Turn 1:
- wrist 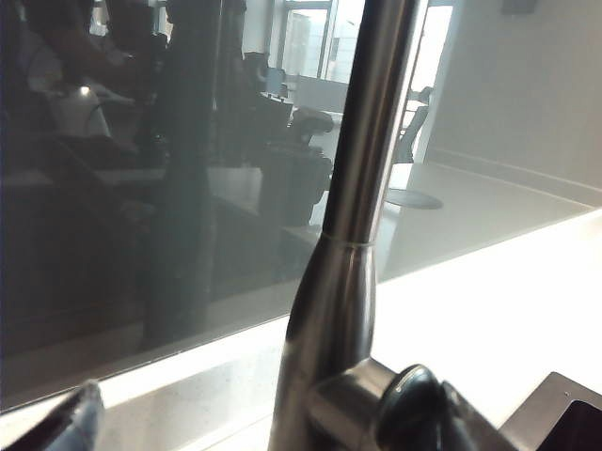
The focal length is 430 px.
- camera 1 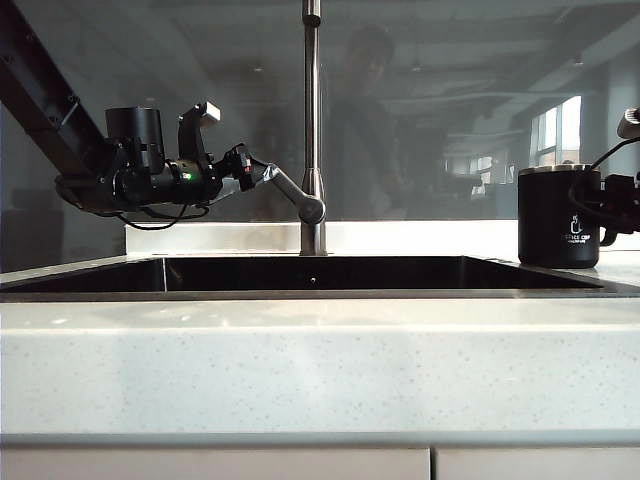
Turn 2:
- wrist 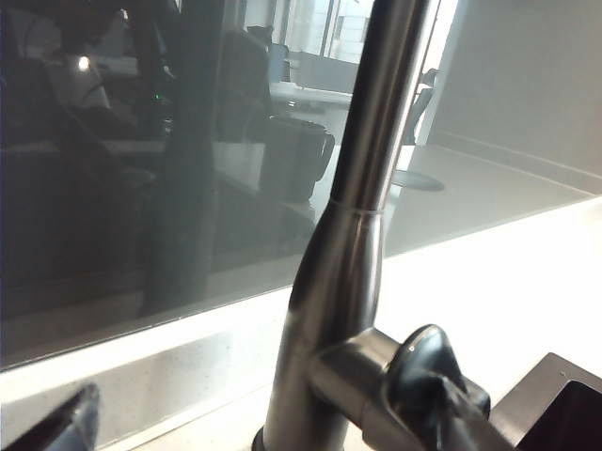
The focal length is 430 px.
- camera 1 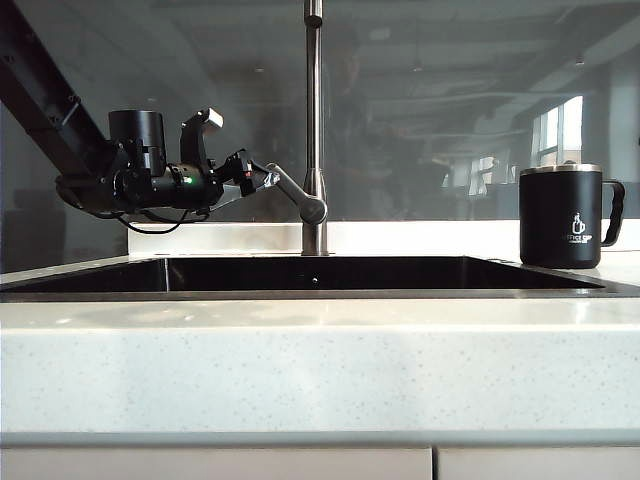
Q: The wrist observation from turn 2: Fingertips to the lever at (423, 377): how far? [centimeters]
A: 4 cm
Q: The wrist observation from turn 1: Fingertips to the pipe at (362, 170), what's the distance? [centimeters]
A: 10 cm
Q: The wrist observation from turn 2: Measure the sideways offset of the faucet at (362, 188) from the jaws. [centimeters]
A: right 3 cm
